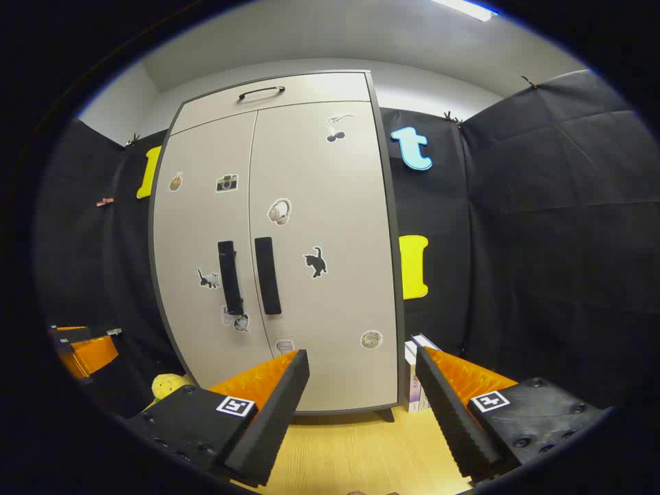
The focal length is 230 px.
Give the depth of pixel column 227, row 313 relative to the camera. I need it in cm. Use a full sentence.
Pixel column 227, row 313 is at a depth of 37.4 centimetres.
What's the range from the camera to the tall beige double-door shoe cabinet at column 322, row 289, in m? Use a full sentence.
The range from the camera to the tall beige double-door shoe cabinet at column 322, row 289 is 0.373 metres.
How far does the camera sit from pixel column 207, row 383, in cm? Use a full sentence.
Seen from the camera, pixel column 207, row 383 lies at a depth of 37.8 centimetres.
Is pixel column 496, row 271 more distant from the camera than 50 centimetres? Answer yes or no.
yes
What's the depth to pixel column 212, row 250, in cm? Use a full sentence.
Measured from the camera, pixel column 212, row 250 is 37.2 centimetres away.
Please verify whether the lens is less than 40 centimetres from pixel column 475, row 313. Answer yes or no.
no
